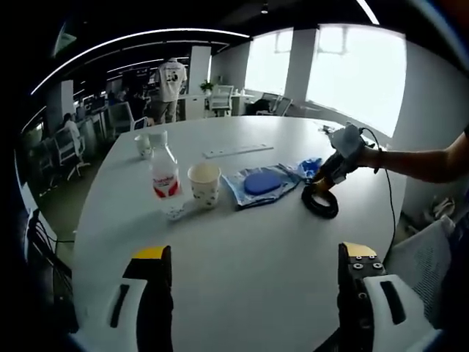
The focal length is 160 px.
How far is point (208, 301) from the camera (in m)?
0.170
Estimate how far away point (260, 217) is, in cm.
32.5
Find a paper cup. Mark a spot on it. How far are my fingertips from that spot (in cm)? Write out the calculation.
Where the fingertips would meet: pixel (246, 241), depth ≈ 12.4 cm
Paper cup: pixel (204, 175), depth ≈ 32.3 cm
Ahead = object depth − fingertip depth = 32.3 − 12.4 = 19.9 cm
Right of the fingertips ≈ -9.6 cm
Down from the fingertips ≈ -6.3 cm
Distance = √(ahead² + right² + down²) = √(19.9² + (-9.6)² + (-6.3)²) = 23.0 cm
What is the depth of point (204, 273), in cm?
20.9
